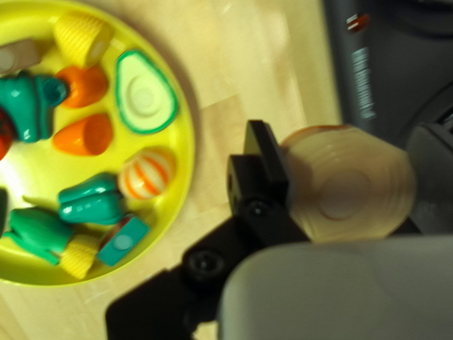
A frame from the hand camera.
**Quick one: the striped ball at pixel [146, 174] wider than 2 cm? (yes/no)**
yes

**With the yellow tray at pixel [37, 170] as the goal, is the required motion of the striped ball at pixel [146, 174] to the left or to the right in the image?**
left

